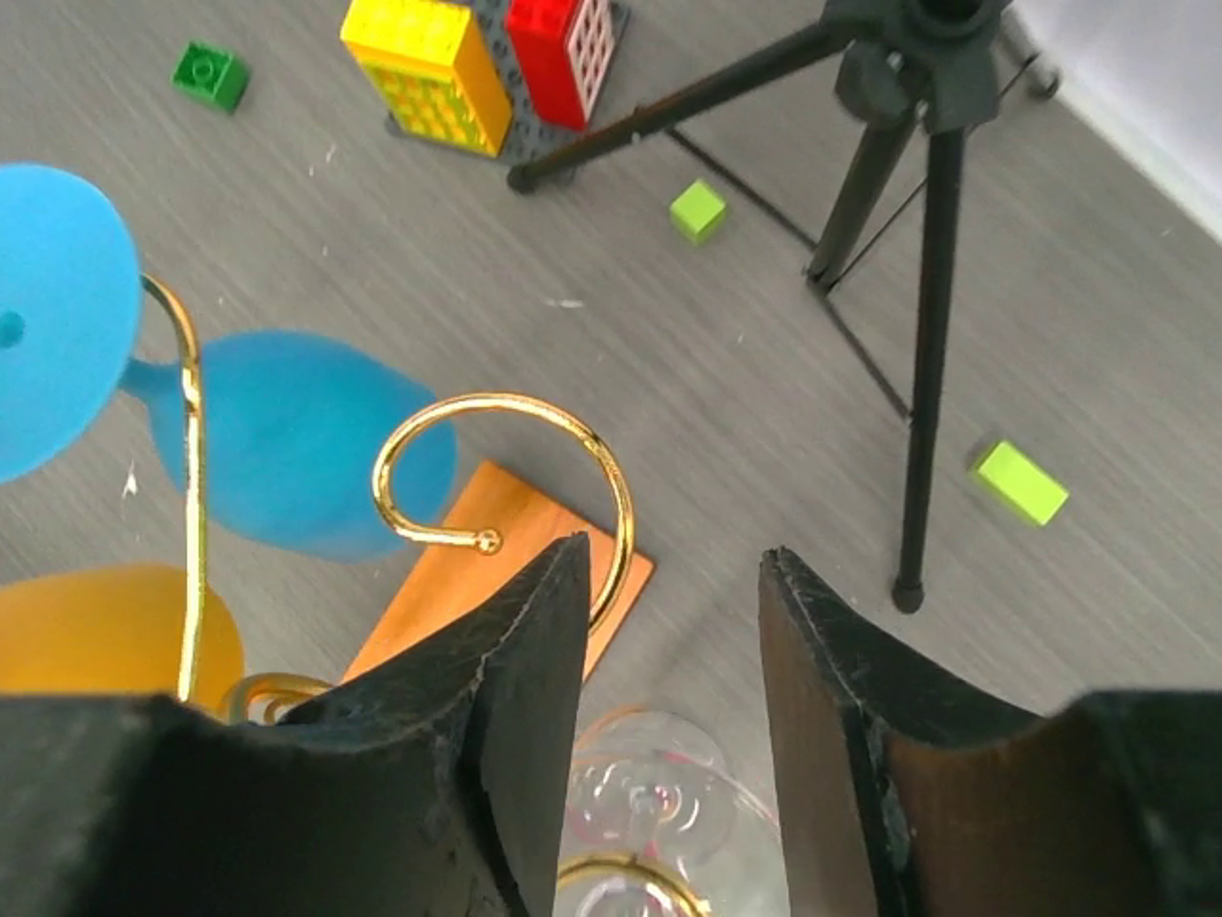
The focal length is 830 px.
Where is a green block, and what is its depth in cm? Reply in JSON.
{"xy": [1020, 482], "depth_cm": 48.2}
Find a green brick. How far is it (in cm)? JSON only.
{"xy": [210, 75], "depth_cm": 52.4}
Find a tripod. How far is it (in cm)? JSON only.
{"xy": [913, 46], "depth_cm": 25.4}
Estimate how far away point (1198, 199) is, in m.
0.529
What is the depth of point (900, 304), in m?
0.522
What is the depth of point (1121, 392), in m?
0.513
